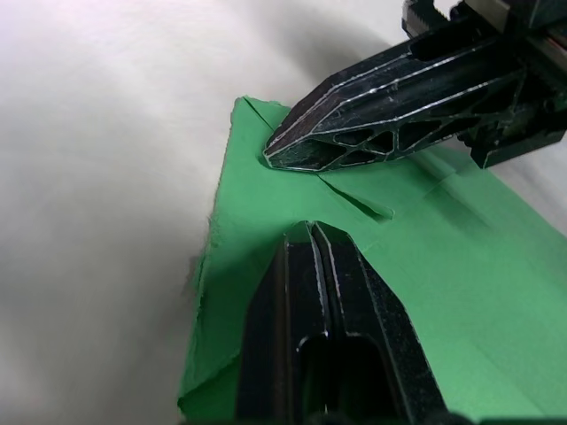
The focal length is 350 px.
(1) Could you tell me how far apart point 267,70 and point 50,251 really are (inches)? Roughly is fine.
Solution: 4 inches
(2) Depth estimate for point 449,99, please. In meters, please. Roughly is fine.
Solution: 0.09 meters
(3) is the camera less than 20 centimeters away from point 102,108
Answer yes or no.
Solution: yes
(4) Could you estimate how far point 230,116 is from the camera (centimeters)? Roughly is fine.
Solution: 12 centimeters
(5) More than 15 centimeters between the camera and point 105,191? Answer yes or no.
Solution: no
